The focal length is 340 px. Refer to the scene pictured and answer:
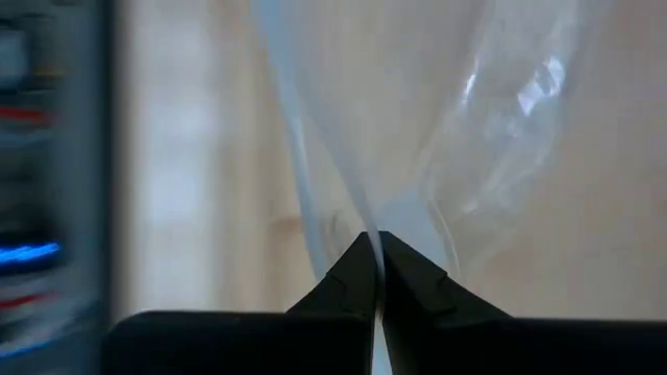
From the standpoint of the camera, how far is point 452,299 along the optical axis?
0.063 meters

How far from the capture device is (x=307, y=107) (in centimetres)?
22.3

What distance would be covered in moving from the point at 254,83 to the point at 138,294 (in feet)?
0.751

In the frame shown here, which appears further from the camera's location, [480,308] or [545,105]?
[545,105]

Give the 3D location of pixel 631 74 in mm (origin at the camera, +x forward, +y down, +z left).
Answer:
(140, -49, -124)

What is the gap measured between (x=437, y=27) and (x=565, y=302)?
0.150 meters

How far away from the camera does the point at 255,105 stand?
0.807 feet

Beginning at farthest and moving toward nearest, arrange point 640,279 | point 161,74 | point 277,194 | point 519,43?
1. point 161,74
2. point 277,194
3. point 519,43
4. point 640,279

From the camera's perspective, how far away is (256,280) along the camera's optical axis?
0.794ft

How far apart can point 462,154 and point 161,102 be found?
267 mm

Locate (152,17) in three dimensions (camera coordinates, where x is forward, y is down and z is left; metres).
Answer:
(0.314, -0.164, 0.173)

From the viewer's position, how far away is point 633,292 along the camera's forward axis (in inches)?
5.46

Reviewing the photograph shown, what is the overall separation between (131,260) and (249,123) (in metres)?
0.193

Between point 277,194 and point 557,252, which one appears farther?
point 277,194

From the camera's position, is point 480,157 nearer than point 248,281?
Yes

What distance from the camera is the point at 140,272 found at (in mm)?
316

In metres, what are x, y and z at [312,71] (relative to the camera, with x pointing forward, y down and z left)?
(0.222, -0.079, 0.016)

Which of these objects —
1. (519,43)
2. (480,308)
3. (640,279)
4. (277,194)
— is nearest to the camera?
(480,308)

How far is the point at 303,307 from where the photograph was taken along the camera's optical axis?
61 millimetres

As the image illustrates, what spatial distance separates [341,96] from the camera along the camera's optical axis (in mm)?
211

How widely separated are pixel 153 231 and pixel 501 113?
295 mm

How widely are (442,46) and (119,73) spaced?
0.326 metres

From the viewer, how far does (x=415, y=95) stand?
186 mm
